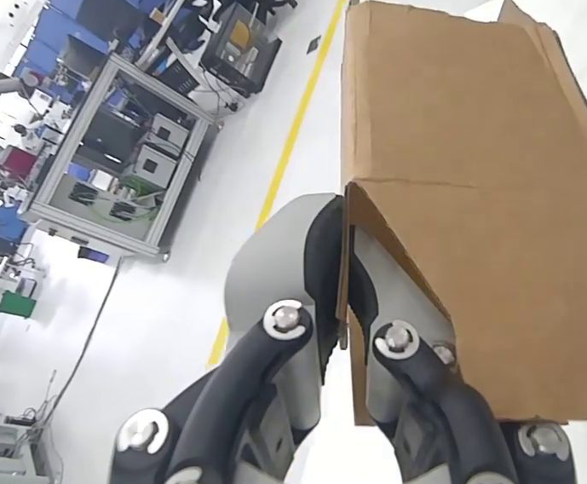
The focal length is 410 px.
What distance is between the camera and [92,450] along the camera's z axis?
2.815 metres

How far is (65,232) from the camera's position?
286.7 cm

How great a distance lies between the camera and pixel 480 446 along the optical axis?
63 mm

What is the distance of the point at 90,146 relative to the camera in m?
3.295

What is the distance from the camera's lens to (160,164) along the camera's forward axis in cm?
302.6

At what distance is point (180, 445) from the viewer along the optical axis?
0.238 ft

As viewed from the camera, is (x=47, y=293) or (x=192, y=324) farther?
(x=47, y=293)

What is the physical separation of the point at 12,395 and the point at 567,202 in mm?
6461

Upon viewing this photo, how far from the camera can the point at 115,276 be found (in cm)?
386.8

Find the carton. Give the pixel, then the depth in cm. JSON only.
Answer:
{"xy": [483, 186], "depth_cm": 10.5}

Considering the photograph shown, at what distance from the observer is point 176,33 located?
116.52 inches

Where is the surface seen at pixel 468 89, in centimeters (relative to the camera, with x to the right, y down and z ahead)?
(5.6, -5.0, 12.5)

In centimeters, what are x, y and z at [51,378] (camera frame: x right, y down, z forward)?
(-233.9, 132.2, 415.8)

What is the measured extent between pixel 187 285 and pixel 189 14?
6.657 feet

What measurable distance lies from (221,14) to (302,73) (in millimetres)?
1032

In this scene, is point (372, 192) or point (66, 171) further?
point (66, 171)

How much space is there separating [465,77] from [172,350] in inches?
100.22
